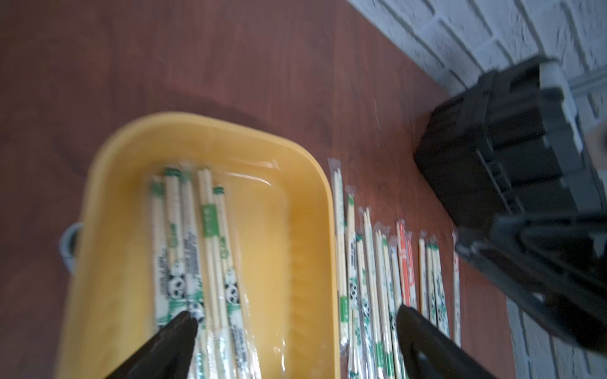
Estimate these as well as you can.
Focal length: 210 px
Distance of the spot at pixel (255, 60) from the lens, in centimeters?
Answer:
About 25.2 cm.
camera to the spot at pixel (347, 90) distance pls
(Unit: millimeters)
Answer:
About 332 mm.
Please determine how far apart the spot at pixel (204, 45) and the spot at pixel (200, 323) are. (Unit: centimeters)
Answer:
About 25.1 cm.
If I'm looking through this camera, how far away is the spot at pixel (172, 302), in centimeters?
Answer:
About 16.9 cm.
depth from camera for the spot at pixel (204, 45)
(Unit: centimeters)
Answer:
About 22.2 cm.
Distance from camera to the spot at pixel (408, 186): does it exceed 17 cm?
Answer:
Yes.
